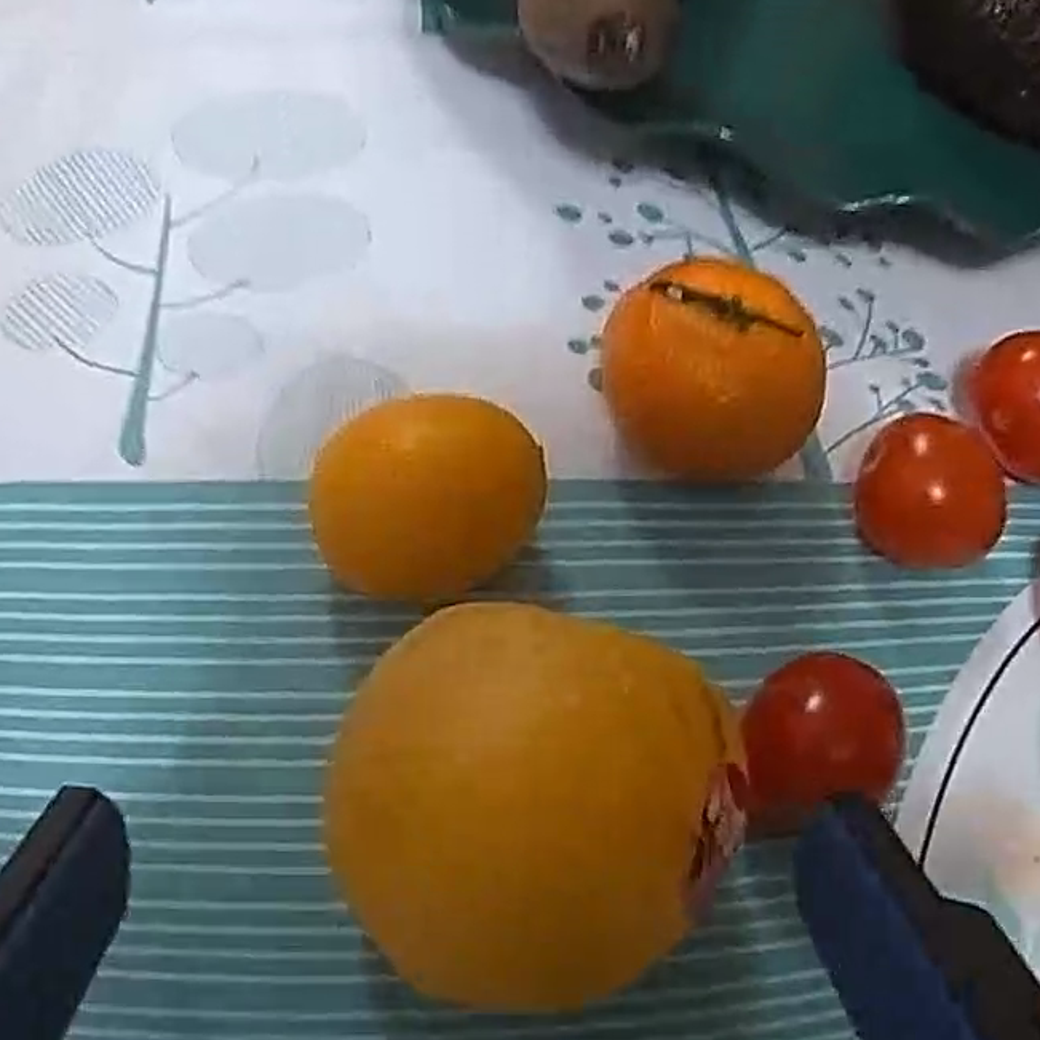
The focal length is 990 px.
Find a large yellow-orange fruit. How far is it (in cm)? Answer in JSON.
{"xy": [531, 797], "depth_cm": 9.9}
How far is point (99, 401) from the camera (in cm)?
17.1
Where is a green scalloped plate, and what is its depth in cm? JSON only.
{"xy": [788, 69], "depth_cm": 22.6}
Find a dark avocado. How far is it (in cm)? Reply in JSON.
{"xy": [1000, 3], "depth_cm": 19.2}
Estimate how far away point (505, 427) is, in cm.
14.6
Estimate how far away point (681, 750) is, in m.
0.10
